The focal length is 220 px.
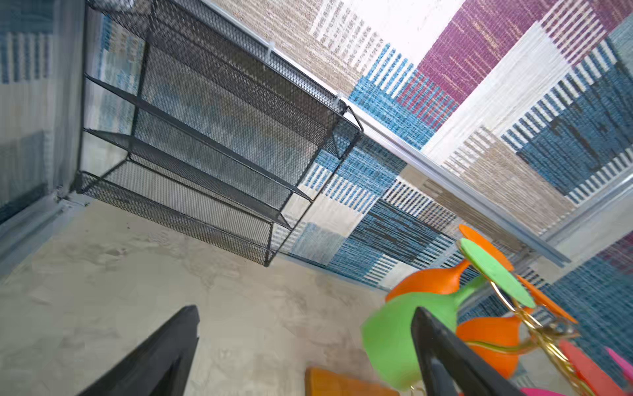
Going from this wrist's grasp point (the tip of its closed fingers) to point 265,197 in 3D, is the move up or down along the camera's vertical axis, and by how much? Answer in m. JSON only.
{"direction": "up", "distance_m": 0.039}

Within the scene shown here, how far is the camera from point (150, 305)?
0.352 meters

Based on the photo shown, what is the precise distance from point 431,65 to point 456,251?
1.817 feet

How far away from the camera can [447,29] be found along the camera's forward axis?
0.389 meters

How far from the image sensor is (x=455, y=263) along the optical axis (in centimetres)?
73.9

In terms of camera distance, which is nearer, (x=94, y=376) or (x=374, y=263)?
(x=94, y=376)

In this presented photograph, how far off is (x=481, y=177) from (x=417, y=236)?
0.718 ft

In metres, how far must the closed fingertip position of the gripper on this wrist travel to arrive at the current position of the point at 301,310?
0.449

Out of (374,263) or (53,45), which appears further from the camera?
(374,263)

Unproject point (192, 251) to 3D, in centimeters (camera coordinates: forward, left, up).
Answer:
(46.4, 23.3, -11.7)

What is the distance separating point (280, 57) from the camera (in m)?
0.352

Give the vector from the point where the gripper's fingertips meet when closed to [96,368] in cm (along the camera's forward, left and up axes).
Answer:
(18.0, 25.6, -15.5)

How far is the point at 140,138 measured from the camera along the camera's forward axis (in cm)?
42.8

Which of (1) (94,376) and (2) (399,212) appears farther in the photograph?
(2) (399,212)

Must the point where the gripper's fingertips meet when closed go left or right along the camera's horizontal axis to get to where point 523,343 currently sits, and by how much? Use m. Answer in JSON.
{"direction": "right", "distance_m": 0.243}

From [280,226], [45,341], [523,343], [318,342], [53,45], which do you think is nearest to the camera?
[523,343]

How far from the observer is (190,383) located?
0.309 m

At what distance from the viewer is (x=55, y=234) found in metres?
0.358

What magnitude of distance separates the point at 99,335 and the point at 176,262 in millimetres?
144

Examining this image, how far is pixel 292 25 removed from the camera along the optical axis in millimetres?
372

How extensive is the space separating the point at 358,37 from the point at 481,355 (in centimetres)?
47.4

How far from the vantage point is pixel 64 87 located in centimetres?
35.7

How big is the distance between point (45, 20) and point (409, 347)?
0.600 metres

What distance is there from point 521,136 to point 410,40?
1.174ft

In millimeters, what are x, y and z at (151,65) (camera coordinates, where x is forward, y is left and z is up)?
(382, 261, 202)

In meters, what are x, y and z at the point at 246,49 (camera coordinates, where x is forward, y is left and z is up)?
(0.340, 0.088, 0.203)

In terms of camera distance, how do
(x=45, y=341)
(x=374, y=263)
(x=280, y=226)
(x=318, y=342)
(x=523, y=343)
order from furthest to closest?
(x=374, y=263), (x=280, y=226), (x=318, y=342), (x=45, y=341), (x=523, y=343)
